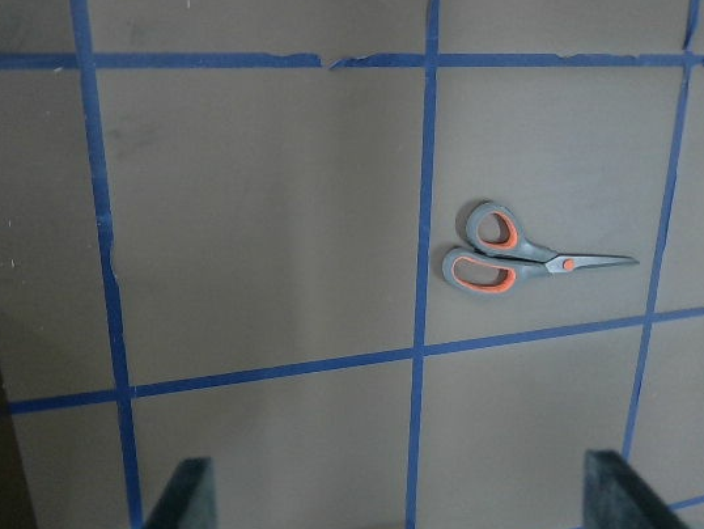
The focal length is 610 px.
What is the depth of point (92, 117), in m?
0.395
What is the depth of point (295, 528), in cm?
53.7
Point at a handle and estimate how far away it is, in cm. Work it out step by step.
Position in the image: (513, 246)
Endpoints: (493, 256), (520, 227)
Size in pixels = √((520 - 493)² + (256 - 227)²) = 40 px
Physical size ≈ 3.2 cm
Depth = focal length × physical size / size in pixels = 610 × 3.2 / 40 = 48.8 cm
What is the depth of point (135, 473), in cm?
47.7
